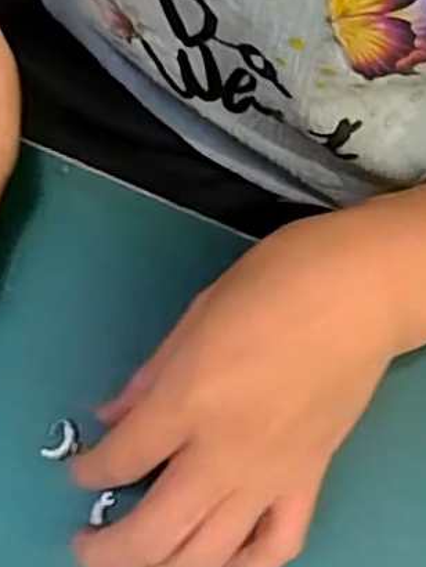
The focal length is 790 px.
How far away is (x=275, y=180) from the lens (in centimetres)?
36.5

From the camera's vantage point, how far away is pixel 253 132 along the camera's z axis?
31.1 centimetres

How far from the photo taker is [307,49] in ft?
0.726

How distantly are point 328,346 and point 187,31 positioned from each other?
115 millimetres

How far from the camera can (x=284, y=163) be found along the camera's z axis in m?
0.329

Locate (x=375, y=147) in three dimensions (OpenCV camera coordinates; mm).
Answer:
(59, -50, 279)

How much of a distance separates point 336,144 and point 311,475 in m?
0.113

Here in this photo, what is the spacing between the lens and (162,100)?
1.208 ft

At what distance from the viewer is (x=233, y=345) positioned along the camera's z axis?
0.752 feet

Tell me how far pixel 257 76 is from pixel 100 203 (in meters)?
0.091

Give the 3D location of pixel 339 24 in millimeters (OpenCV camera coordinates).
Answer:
(34, -70, 208)

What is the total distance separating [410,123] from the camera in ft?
0.919

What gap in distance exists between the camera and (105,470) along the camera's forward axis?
0.249 m

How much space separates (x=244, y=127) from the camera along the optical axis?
12.23 inches

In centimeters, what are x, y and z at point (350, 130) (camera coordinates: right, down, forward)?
(4.8, -5.3, 26.6)

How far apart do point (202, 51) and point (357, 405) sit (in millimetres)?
131
